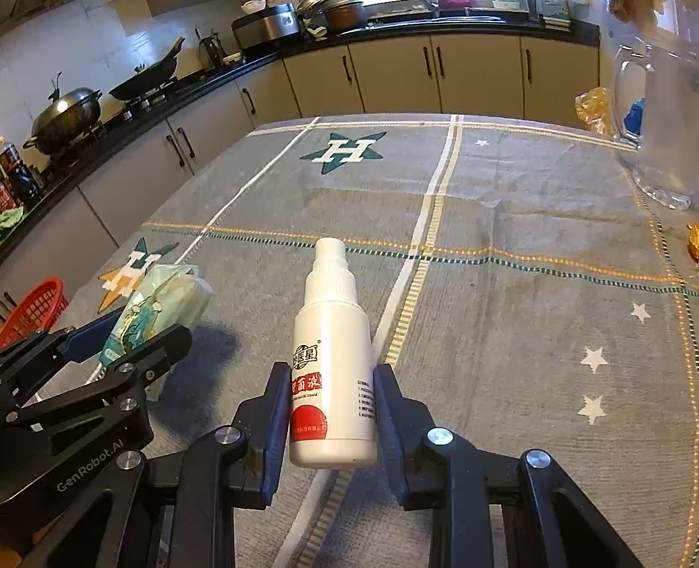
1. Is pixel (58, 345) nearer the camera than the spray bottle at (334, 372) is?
No
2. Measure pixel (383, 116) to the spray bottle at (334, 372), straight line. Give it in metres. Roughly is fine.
Approximately 0.42 m.
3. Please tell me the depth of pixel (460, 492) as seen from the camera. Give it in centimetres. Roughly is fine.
Approximately 6 cm.
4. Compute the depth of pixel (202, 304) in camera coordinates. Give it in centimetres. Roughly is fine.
Its depth is about 17 cm.
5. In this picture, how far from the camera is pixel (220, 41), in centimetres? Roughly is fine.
Roughly 143 cm from the viewpoint.
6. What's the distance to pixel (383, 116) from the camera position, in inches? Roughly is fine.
Estimated at 17 in.
